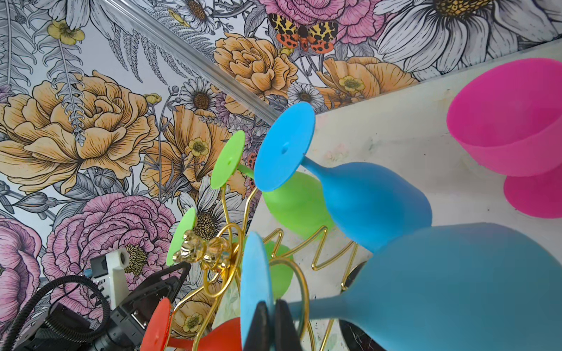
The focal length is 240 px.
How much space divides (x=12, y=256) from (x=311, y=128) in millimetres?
777

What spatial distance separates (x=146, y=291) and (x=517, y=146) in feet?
1.51

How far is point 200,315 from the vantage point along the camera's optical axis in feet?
2.54

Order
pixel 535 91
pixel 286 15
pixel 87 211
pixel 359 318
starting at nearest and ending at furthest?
pixel 359 318 → pixel 535 91 → pixel 286 15 → pixel 87 211

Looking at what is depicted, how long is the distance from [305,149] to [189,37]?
2.281ft

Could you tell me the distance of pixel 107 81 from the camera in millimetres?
628

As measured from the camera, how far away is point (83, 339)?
0.34 meters

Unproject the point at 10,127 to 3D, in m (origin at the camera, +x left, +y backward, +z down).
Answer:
(0.630, -0.526, -0.106)

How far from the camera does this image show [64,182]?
580mm

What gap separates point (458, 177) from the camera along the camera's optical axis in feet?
1.22

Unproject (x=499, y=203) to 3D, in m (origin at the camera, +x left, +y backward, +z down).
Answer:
(-0.288, -0.324, 0.034)

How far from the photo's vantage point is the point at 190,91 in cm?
75.0

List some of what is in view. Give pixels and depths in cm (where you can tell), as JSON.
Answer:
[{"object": "blue glass", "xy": [470, 302]}, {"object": "wallpaper", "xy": [68, 138], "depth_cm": 58.5}]

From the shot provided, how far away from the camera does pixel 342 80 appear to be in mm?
614

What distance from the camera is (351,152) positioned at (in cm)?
57.2

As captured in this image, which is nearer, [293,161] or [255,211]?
[293,161]

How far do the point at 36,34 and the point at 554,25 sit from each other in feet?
3.28

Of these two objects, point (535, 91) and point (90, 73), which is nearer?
point (535, 91)
